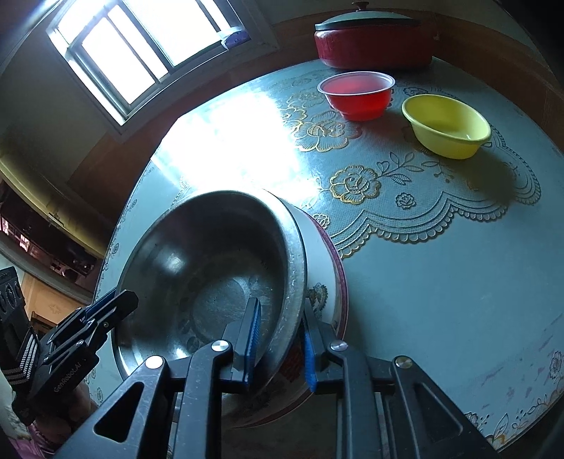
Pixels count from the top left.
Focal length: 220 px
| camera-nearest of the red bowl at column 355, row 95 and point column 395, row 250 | point column 395, row 250 |
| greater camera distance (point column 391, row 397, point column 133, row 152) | point column 133, row 152 |
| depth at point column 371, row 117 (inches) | 9.9 |
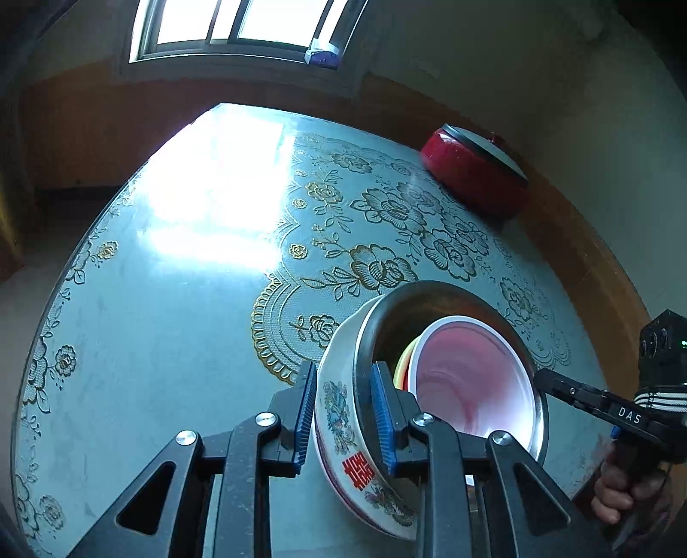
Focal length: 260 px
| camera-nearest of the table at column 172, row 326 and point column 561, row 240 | table at column 172, row 326 |
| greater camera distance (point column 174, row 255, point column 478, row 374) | point column 174, row 255 |
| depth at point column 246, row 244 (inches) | 10.1 |
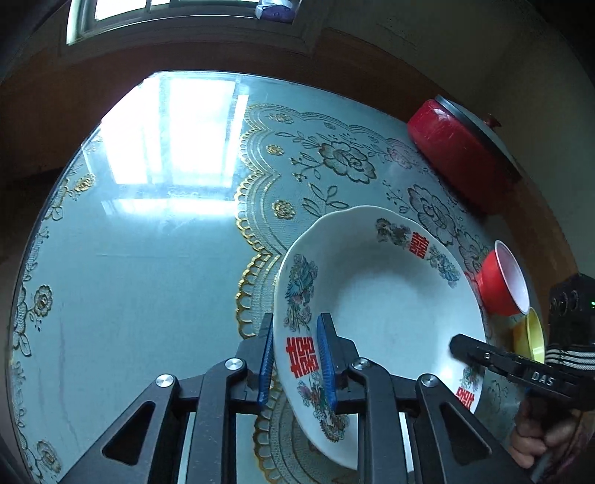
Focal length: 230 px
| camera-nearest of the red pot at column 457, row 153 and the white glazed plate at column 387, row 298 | white glazed plate |
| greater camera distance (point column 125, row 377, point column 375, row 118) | point column 375, row 118 |
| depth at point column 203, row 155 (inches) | 8.1 |
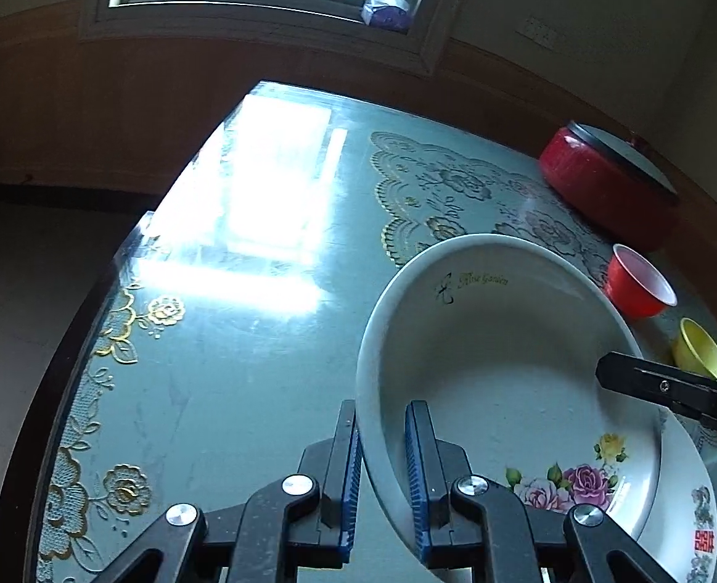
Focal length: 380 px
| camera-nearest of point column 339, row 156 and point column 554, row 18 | point column 339, row 156 |
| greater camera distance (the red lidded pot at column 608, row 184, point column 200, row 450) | red lidded pot at column 608, row 184 |
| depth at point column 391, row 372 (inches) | 4.9 |
